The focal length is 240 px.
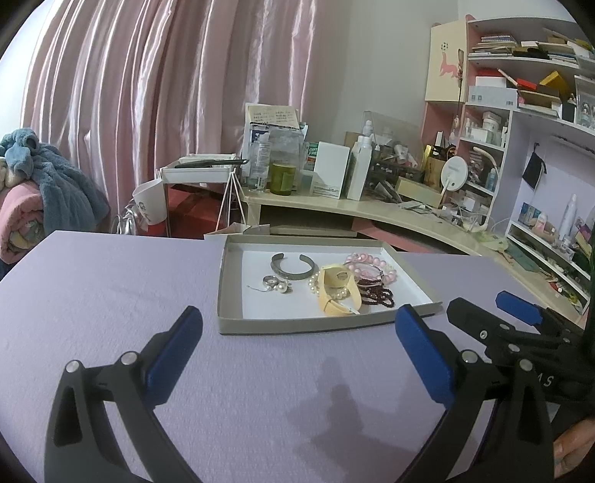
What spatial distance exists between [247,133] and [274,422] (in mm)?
802

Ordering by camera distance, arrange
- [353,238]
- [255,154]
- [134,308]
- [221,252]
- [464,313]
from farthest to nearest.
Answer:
1. [353,238]
2. [255,154]
3. [221,252]
4. [134,308]
5. [464,313]

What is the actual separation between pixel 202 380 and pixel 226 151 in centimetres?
94.0

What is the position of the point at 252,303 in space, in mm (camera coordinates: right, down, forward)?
(-56, 76, 279)

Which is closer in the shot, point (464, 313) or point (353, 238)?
point (464, 313)

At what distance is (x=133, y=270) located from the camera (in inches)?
11.36

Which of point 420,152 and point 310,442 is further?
point 420,152

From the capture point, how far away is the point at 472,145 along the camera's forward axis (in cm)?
80.9

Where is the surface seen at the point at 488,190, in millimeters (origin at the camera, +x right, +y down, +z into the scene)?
(800, -215, 728)

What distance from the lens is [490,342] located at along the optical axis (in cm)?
9.0

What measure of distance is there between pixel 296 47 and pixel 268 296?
1.025 metres

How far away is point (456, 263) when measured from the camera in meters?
0.471

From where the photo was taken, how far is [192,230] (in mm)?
662

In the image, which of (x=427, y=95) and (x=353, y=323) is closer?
(x=353, y=323)

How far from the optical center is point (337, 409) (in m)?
0.167

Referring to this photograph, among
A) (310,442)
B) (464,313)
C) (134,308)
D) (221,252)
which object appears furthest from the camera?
(221,252)

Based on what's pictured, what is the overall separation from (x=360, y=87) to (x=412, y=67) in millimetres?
383

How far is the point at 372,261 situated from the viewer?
40.7 cm

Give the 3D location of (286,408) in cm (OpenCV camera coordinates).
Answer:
(-1.0, 14.2, 16.4)

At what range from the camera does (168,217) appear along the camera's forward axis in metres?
0.632

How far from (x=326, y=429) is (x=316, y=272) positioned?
0.230m

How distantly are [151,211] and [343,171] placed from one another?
61.4cm

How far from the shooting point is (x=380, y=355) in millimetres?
227
